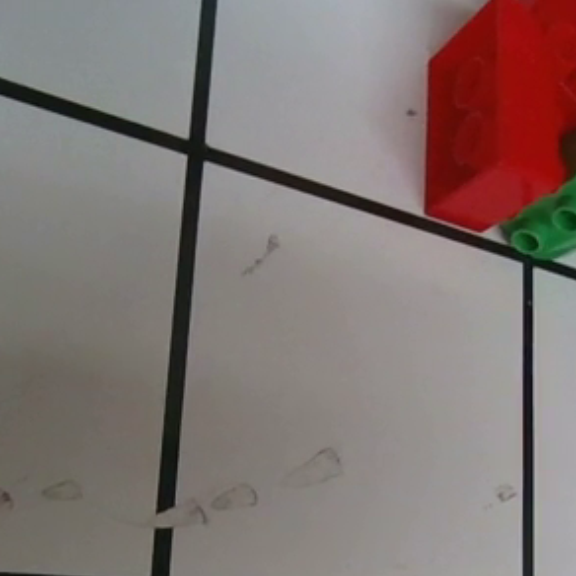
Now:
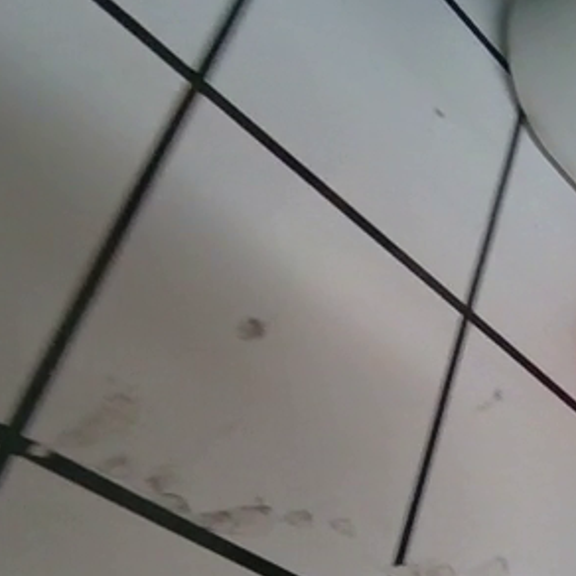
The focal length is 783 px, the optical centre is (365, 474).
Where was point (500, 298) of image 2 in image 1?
[246, 115]
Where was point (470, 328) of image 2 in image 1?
[207, 169]
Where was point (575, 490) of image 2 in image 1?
[426, 326]
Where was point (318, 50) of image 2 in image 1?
out of view
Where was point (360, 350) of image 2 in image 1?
[27, 257]
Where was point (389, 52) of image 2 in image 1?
out of view
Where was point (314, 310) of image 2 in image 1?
out of view
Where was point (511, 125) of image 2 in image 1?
out of view
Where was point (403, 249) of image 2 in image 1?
[64, 96]
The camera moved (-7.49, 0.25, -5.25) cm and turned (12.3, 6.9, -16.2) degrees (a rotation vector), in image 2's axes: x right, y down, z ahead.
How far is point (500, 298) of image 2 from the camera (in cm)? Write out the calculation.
Match in image 1: (246, 115)
Lens distortion: small
Corrected for the turn = (246, 115) rotated by (-12.3, -6.9, 16.2) degrees = (238, 267)
Disparity in x = 238 - 500 = -262 px
Pixels from centre = 238 - 365 = -127 px
Depth = (focal length × move right - pixels from centre × move ahead) / disparity = (783 × (-7.49) - (-127) × (-5.25)) / (-262) = (-5864.67 - 666.75) / (-262) = -6531.42 / (-262) = 24.9 cm
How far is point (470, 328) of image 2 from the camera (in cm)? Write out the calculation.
Match in image 1: (207, 169)
Lens distortion: small
Corrected for the turn = (207, 169) rotated by (-12.3, -6.9, 16.2) degrees = (186, 300)
Disparity in x = 186 - 470 = -284 px
Pixels from centre = 186 - 365 = -179 px
Depth = (focal length × move right - pixels from centre × move ahead) / disparity = (783 × (-7.49) - (-179) × (-5.25)) / (-284) = (-5864.67 - 939.75) / (-284) = -6804.42 / (-284) = 24.0 cm
